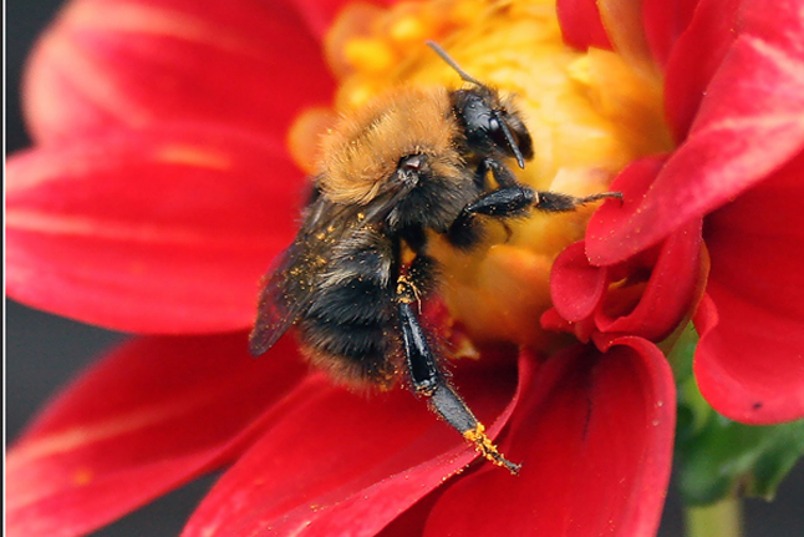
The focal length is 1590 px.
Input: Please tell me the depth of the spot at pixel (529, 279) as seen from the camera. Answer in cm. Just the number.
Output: 6.9
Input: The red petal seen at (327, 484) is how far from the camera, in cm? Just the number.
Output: 6.8
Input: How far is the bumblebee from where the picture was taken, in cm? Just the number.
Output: 7.0
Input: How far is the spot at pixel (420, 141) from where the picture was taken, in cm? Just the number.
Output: 7.0
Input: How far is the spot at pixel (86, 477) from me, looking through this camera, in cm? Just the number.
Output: 7.7
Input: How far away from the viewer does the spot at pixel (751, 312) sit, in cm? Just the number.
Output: 6.3
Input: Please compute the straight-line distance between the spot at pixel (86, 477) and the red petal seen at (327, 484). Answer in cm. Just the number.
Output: 1.5
